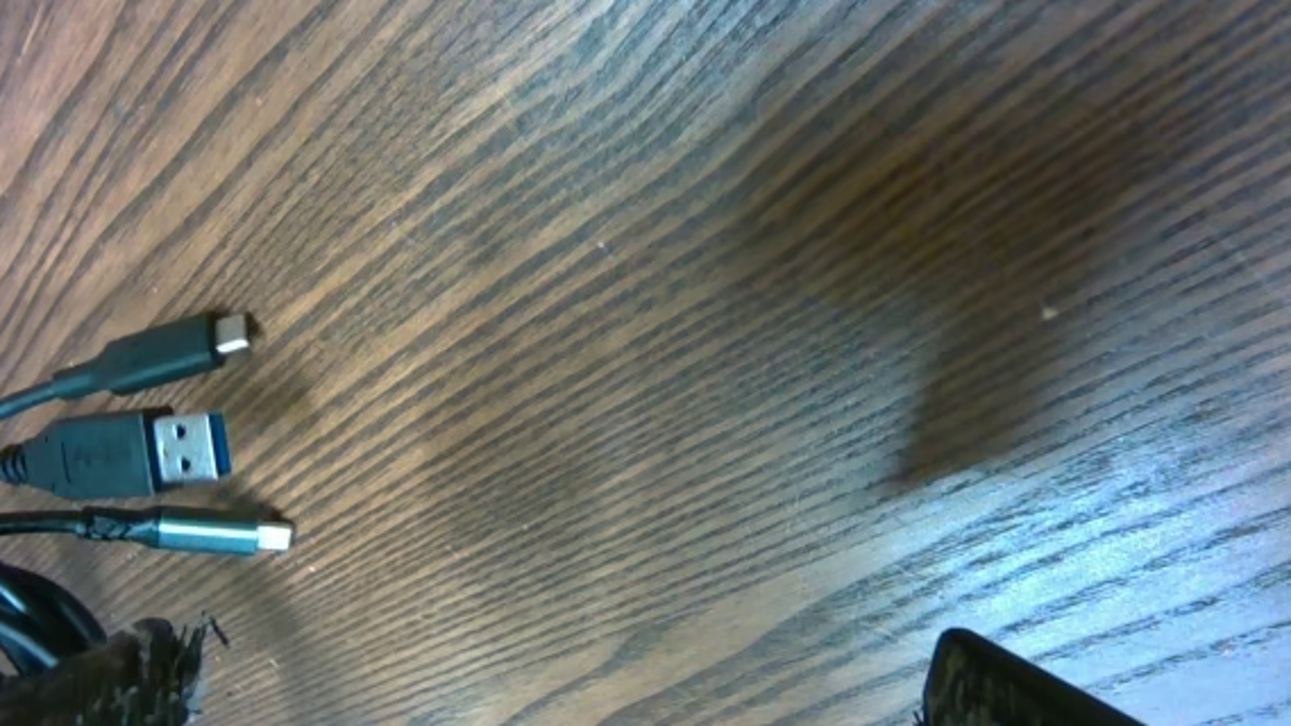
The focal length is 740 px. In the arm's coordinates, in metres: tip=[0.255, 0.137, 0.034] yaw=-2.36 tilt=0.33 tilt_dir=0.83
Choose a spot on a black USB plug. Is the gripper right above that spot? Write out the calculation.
Black USB plug: pixel (128, 454)
Where the gripper would land: (653, 488)
Gap right in the image ≈ -0.117 m
Gap up in the image ≈ -0.010 m (measured parallel to the ground, though from here the point appears above the landing spot)
Image right, in the arm's axes = (cos(yaw), sin(yaw)) = (cos(-2.36), sin(-2.36)) = (-0.710, -0.704)
Image up, in the arm's axes = (-sin(yaw), cos(yaw)) = (0.704, -0.710)
Move = gap right × image right + gap up × image up = -0.117 × (-0.710, -0.704) + (-0.010) × (0.704, -0.710) = (0.076, 0.089) m
New position = tip + move = (0.255, 0.137) + (0.076, 0.089) = (0.331, 0.226) m
Distance to move = √(0.076² + 0.089²) = 0.117 m
Lined up (within 0.02 m)? 0.117 ≥ 0.02, so no
